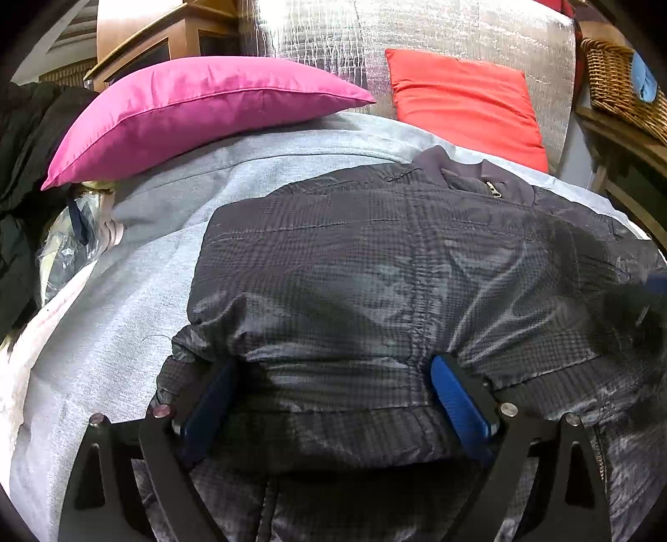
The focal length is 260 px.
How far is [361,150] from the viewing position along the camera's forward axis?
0.264m

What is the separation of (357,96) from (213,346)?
10.48 inches

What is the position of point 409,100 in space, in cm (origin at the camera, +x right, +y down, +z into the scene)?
(16.1, -36.8, 44.6)

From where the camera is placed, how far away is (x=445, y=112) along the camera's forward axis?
0.418 meters

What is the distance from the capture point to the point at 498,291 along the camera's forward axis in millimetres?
106

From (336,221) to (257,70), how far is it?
0.664ft

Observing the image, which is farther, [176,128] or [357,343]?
[176,128]

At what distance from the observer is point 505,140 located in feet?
1.300

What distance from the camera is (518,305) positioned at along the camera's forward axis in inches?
4.08

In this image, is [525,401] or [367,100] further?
[367,100]

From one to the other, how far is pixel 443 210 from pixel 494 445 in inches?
4.99

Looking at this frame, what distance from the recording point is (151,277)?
0.180 metres

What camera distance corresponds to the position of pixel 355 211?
0.145 m

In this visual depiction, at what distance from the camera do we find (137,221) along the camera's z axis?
267 mm

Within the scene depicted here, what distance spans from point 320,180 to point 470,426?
22.2cm

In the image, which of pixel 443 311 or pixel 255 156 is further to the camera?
pixel 255 156

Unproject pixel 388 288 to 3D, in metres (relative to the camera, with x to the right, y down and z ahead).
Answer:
(0.023, 0.007, 0.109)

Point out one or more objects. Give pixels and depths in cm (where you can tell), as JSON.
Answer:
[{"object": "light grey sheet", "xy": [165, 233]}, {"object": "dark grey checked jacket", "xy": [375, 272], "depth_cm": 11.2}, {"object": "plastic bag", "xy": [69, 242]}, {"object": "red cushion", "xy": [467, 99], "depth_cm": 41.3}, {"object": "wicker basket", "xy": [622, 83]}, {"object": "pink cushion", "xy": [199, 108], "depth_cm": 19.2}]
